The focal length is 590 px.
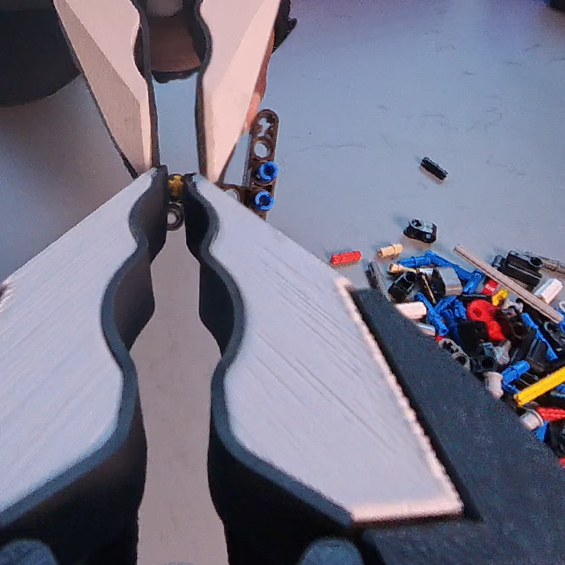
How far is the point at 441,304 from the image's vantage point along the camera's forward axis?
0.962 feet

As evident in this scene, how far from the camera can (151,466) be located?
0.224 meters

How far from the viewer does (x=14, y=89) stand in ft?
1.036

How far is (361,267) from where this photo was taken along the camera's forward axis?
305 mm

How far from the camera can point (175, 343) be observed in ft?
0.840

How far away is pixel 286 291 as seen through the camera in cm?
9.8

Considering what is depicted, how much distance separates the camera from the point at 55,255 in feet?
0.323

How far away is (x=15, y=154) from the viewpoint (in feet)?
0.988
